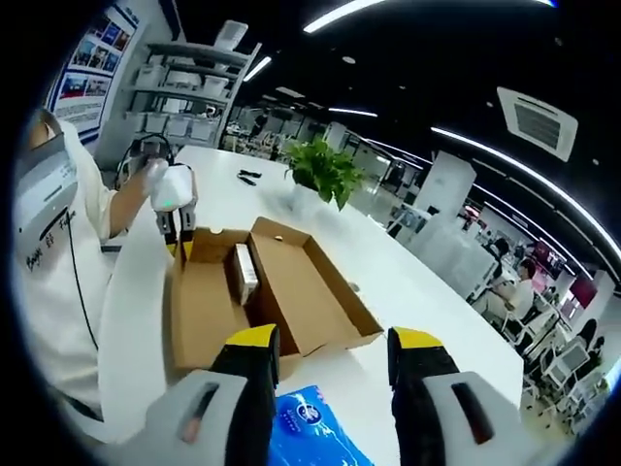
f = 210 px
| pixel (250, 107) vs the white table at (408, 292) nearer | the white table at (408, 292) |
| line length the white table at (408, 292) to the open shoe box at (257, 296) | 0.52 metres |
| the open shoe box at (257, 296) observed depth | 0.34 metres |
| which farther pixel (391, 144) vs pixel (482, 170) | pixel (391, 144) |
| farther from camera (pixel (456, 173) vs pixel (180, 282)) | pixel (456, 173) |
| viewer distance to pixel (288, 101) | 4.65 metres |
